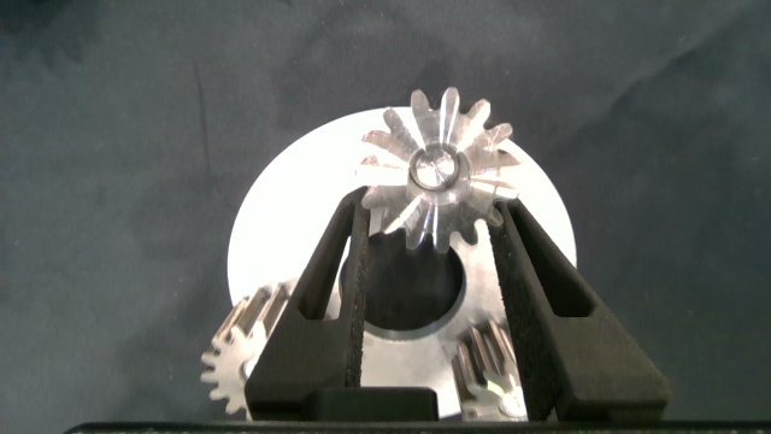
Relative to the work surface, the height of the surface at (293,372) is 0.092 m.
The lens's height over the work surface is 0.148 m.
